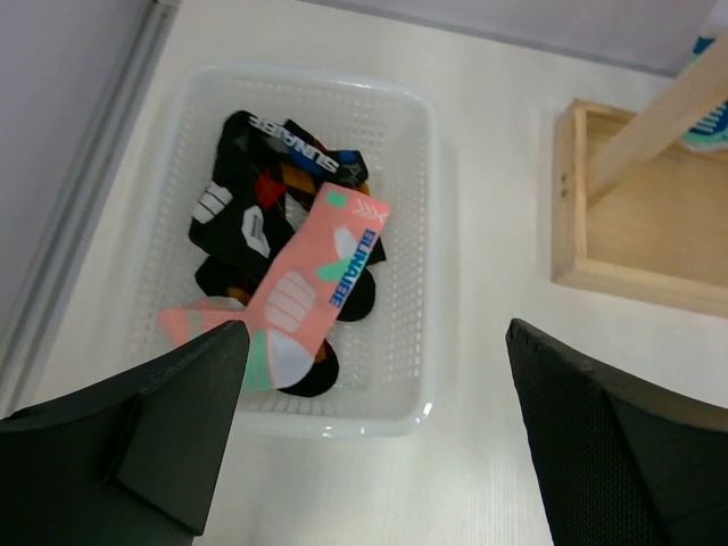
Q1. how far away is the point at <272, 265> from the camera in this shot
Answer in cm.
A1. approximately 43.4cm

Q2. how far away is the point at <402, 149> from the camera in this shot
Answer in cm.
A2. approximately 49.7cm

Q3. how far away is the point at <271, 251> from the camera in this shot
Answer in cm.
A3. approximately 44.9cm

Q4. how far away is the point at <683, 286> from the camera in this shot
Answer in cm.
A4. approximately 48.6cm

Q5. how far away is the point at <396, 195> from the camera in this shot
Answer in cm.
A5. approximately 50.0cm

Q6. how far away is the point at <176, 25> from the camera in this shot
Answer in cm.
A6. approximately 58.2cm

